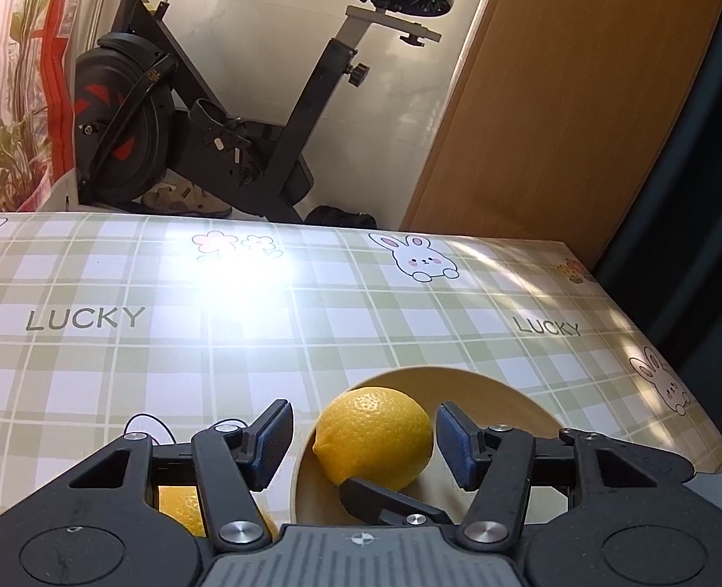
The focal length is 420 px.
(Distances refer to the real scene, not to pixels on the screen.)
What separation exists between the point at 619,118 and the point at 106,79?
3.747 feet

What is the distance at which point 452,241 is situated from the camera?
1.571ft

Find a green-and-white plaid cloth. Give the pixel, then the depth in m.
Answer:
(150,336), 0.253 m

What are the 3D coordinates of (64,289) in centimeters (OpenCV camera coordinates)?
(-22.4, -0.6, 25.7)

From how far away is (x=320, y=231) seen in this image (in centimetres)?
41.2

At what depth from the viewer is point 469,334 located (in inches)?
13.55

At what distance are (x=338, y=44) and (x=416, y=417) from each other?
2.669ft

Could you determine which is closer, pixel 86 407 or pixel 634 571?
pixel 634 571

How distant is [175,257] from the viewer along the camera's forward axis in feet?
1.06

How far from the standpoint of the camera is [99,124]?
916mm

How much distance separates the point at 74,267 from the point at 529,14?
57.3 cm

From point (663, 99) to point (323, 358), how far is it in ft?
1.87

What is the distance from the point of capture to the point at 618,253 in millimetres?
561

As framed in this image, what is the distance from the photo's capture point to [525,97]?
48.2 cm

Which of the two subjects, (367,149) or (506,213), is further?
(367,149)

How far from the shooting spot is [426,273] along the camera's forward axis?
402mm

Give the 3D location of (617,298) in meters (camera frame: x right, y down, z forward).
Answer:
(0.402, 0.004, 0.566)

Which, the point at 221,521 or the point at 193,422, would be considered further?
the point at 193,422
